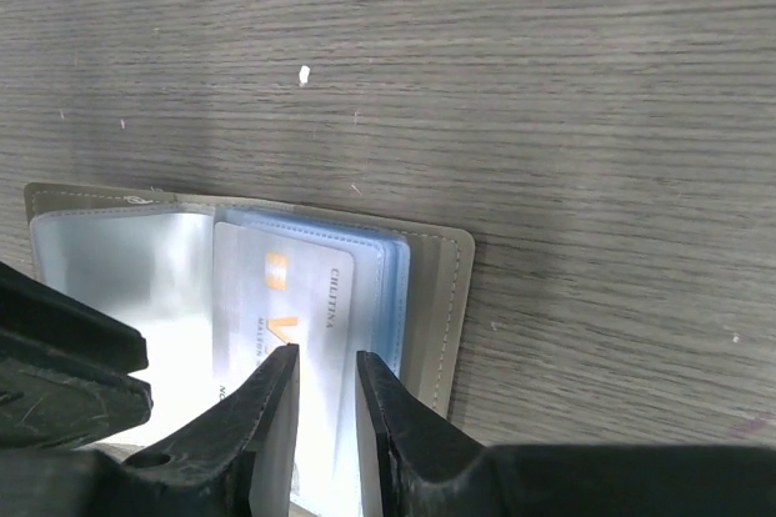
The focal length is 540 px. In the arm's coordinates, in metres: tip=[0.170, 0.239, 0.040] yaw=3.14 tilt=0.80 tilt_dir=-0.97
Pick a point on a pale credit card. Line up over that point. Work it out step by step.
Pale credit card: at (280, 275)
Spot straight below the gripper: (338, 353)
Error right in the picture ≈ -0.020 m
Error up in the picture ≈ 0.020 m
Picture right, in the arm's axes = (cos(yaw), sin(yaw)) = (cos(3.14), sin(3.14)) = (-1.000, 0.002)
Picture up, in the arm's axes = (-sin(yaw), cos(yaw)) = (-0.002, -1.000)
Move = error right * picture right + error up * picture up = -0.020 * (-1.000, 0.002) + 0.020 * (-0.002, -1.000) = (0.020, -0.020) m
Goal = tip + move = (0.170, 0.239) + (0.020, -0.020) = (0.190, 0.219) m
Length of the move = sqrt(0.020^2 + (-0.020)^2) = 0.028 m
Lined up to begin with (within 0.02 m)? 0.028 >= 0.02, so no
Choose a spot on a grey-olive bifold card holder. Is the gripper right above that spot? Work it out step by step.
Grey-olive bifold card holder: at (235, 275)
Spot straight below the gripper: (338, 353)
Error right in the picture ≈ -0.037 m
Error up in the picture ≈ 0.019 m
Picture right, in the arm's axes = (cos(yaw), sin(yaw)) = (cos(3.14), sin(3.14)) = (-1.000, 0.002)
Picture up, in the arm's axes = (-sin(yaw), cos(yaw)) = (-0.002, -1.000)
Move = error right * picture right + error up * picture up = -0.037 * (-1.000, 0.002) + 0.019 * (-0.002, -1.000) = (0.037, -0.019) m
Goal = tip + move = (0.170, 0.239) + (0.037, -0.019) = (0.207, 0.220) m
Length of the move = sqrt(0.037^2 + (-0.019)^2) = 0.042 m
Lined up (within 0.02 m)? 0.042 >= 0.02, so no
